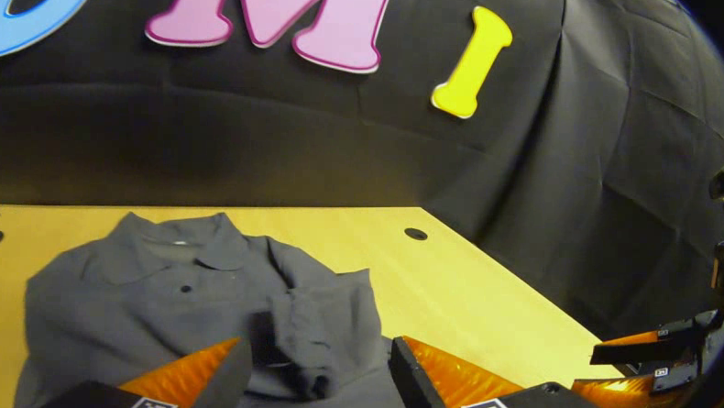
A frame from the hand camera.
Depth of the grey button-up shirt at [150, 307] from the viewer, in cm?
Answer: roughly 24.9 centimetres
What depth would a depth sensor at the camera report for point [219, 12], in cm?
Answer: roughly 27.8 centimetres
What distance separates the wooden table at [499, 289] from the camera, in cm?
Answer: roughly 50.3 centimetres
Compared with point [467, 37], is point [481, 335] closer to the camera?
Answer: yes
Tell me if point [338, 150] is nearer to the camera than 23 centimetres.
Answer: no
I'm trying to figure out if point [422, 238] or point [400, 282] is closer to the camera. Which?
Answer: point [400, 282]
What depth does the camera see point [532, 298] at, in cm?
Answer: roughly 50.8 centimetres
